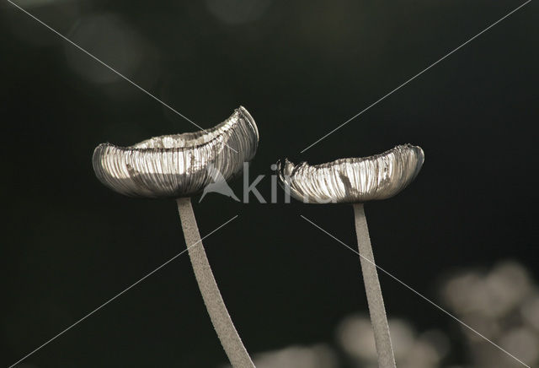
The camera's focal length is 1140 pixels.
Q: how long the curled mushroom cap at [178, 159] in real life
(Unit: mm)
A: around 24 mm
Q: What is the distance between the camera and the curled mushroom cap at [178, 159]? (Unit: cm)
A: around 16.4 cm
